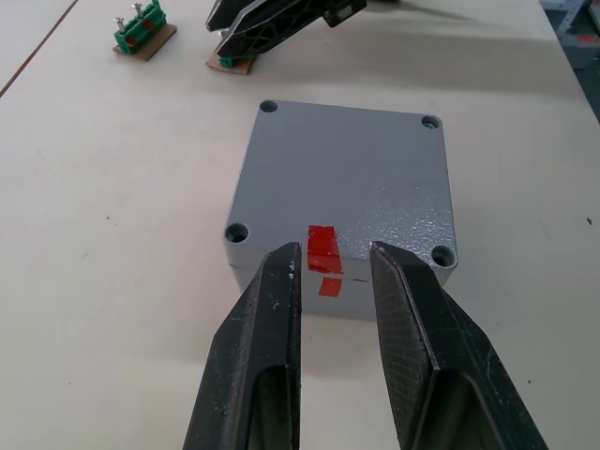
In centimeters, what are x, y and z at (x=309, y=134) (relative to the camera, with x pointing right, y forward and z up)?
(0.3, 15.1, 3.6)

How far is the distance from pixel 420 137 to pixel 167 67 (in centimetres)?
20.6

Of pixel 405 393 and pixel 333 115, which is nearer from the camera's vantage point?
pixel 405 393

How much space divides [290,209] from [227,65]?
0.554 feet

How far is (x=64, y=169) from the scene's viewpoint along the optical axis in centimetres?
21.5

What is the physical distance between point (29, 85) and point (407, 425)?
12.24 inches

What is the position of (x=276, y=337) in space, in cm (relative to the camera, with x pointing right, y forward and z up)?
(-0.4, 6.3, -1.9)

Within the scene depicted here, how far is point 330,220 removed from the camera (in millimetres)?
130

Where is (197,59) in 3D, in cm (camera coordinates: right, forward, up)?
(-7.8, 27.5, 12.3)

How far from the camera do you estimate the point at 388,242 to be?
12.5 cm

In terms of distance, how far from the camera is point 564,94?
0.263 meters

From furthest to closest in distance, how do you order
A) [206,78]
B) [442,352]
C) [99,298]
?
[206,78]
[99,298]
[442,352]

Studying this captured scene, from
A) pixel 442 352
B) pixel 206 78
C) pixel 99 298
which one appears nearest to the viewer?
pixel 442 352

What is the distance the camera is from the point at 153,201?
204mm

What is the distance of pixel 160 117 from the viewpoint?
241mm

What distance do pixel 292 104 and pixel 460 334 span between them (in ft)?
0.407

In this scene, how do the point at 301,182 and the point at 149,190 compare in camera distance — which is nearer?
the point at 301,182

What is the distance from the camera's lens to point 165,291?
17.7cm

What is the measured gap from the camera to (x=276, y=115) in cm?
15.7

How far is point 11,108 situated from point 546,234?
13.30 inches

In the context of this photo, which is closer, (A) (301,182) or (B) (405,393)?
(B) (405,393)

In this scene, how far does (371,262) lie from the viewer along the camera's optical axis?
9.9 cm

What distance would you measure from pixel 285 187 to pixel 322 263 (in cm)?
3.2
